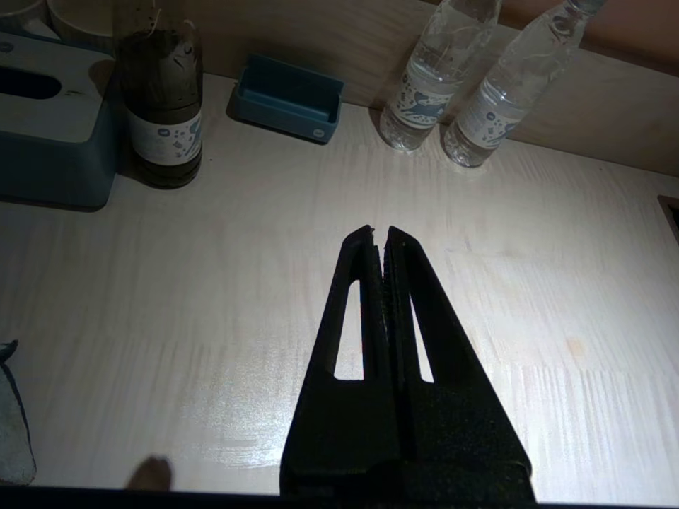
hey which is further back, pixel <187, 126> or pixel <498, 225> pixel <498, 225>
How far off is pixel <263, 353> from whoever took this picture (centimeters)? 39.2
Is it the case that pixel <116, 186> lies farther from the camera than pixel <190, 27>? Yes.
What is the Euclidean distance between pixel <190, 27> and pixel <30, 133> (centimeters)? 13.8
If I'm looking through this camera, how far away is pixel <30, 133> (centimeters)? 32.8
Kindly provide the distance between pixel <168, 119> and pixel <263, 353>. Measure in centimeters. 20.6
